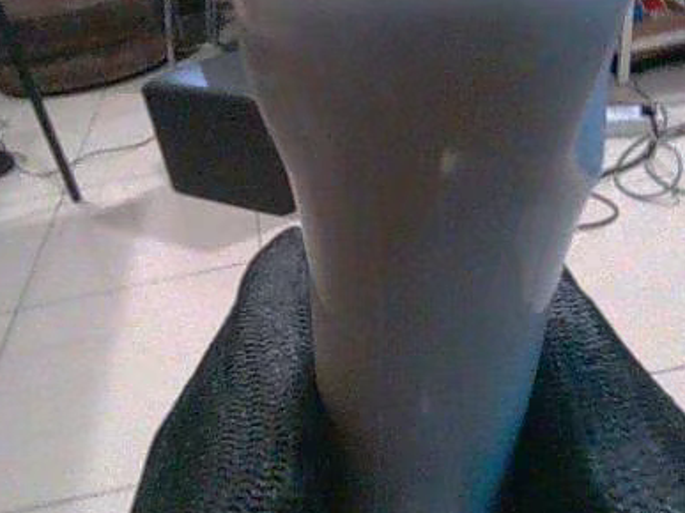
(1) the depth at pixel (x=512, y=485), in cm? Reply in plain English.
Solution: Depth: 6.9 centimeters.
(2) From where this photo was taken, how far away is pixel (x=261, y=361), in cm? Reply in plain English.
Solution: Somewhere near 6.3 centimeters.
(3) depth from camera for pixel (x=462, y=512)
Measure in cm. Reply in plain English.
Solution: About 6.6 centimeters from the camera.
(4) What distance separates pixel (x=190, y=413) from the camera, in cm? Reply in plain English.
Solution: Somewhere near 6.2 centimeters.
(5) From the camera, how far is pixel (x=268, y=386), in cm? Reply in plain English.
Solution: Somewhere near 6.1 centimeters.
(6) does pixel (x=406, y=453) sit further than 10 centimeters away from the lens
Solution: No
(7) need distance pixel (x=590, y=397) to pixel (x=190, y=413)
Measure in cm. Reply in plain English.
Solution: Close to 3.4 centimeters.
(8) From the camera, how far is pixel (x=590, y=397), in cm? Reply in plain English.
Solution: 6.2 centimeters from the camera.
